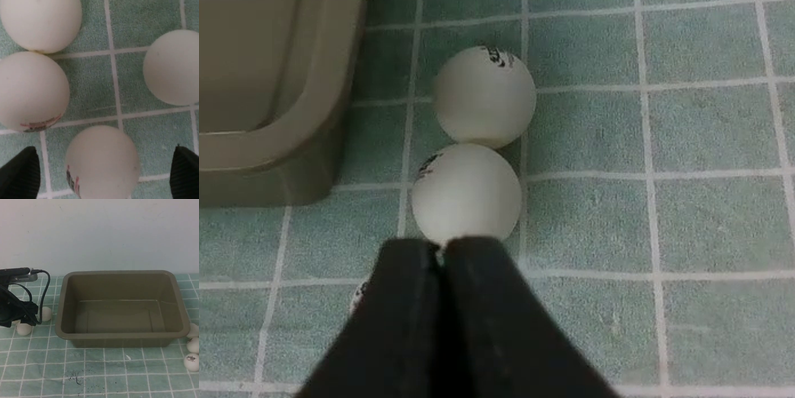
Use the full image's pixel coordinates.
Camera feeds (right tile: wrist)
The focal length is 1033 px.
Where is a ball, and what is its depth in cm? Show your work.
Pixel: (465, 195)
Endpoints: (409, 197), (521, 188)
Apparent size = √((521 − 409)² + (197 − 188)²) = 112 px
True size ≈ 4.1 cm
Distance from the camera = focal length × true size ÷ apparent size = 1033 × 4.1 ÷ 112 = 37.8 cm
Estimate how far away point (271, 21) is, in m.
0.481
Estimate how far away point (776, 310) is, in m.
0.354
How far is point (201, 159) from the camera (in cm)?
33.3
